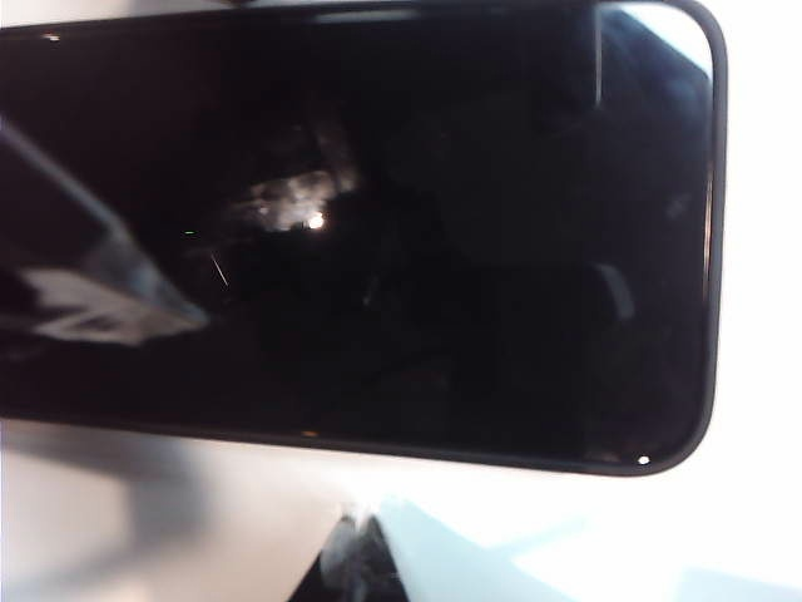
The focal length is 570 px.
Q: How far does the black phone lie from the point of view of this shot (inches)? No need to be exact. Leave out the unit.
A: 4
Q: Would the tool's pointing direction hit within 2 in of the black phone? Write 1 for yes and 0 for no.
A: 1
